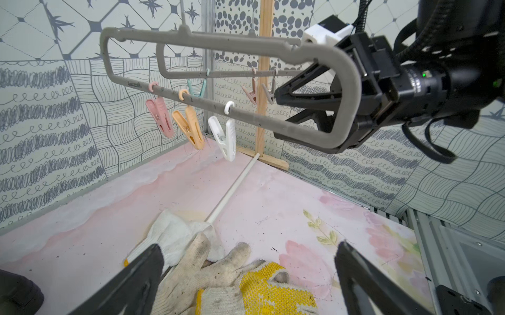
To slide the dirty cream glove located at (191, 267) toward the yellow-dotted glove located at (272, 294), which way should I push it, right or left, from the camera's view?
right
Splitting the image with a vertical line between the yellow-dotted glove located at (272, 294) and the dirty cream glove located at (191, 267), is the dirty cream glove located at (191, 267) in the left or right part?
left
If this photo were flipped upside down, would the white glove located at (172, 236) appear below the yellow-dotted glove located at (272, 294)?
yes
